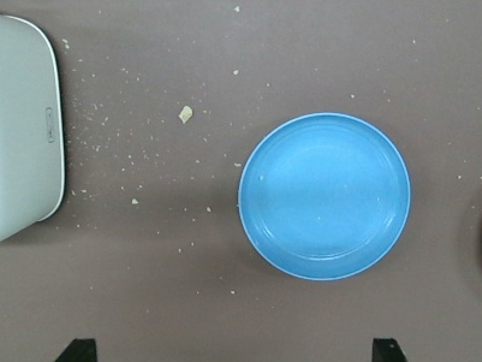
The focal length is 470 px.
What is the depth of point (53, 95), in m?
0.507
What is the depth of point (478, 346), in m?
0.597
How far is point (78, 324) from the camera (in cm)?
58.5
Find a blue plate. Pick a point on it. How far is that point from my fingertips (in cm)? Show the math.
Where the fingertips would meet: pixel (236, 348), depth ≈ 16.4 cm
Blue plate: pixel (325, 191), depth ≈ 55.3 cm
Forward = object depth - fingertip depth = 55.3 - 16.4 = 38.9 cm
Right of the fingertips ≈ 8.0 cm
Down from the fingertips ≈ -3.9 cm
Straight-line distance = √(forward² + right² + down²) = √(38.9² + 8.0² + (-3.9)²) = 39.9 cm
